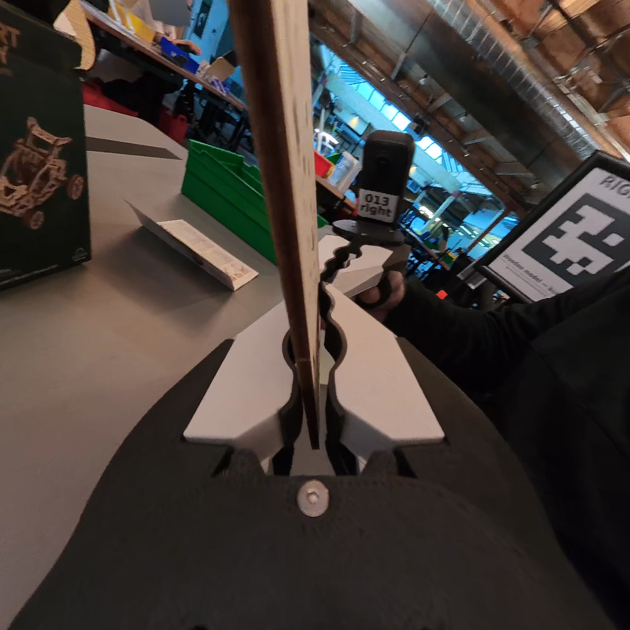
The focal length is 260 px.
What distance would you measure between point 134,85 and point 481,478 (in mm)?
3491

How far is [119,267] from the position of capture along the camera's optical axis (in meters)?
0.31

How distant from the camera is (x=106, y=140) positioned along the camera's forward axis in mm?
531

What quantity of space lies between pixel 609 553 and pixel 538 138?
4.96 meters

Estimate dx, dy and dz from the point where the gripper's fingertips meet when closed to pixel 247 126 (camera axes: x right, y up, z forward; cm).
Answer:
(-96.8, 268.5, 364.2)

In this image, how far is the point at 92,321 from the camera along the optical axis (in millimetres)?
242

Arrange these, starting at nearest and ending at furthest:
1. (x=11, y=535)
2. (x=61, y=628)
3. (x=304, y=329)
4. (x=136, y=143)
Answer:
(x=61, y=628) → (x=304, y=329) → (x=11, y=535) → (x=136, y=143)

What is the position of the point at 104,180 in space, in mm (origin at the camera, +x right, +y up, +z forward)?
(-335, 214, 422)

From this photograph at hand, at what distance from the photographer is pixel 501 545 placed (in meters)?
0.04

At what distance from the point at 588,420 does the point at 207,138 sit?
15.707 ft

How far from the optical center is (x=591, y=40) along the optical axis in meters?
2.44

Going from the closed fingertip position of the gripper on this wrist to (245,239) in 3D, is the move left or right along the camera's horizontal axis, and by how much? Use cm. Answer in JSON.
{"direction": "left", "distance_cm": 14.6}

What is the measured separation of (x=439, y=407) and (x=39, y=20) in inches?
12.88

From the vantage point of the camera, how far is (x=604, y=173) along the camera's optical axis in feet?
1.76

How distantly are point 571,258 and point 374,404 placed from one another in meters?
0.75

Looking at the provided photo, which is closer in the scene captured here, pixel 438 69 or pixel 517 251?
pixel 517 251

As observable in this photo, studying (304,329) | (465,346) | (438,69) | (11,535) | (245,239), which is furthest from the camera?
(438,69)

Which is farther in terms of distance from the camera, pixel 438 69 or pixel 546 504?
pixel 438 69

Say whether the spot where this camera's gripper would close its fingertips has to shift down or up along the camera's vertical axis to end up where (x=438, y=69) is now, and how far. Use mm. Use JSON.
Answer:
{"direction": "up", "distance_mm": 3164}

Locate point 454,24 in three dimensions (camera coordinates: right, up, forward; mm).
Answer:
(1513, 3138, 2858)

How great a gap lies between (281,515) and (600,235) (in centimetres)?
79.6

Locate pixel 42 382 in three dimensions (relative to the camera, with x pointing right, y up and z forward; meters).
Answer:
(-0.194, -0.048, 0.188)

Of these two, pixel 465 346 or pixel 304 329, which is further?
pixel 465 346

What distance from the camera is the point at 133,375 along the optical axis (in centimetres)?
22.8

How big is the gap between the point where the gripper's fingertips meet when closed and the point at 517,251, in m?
0.69

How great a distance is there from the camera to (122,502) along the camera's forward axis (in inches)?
2.05

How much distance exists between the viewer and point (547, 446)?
0.818 feet
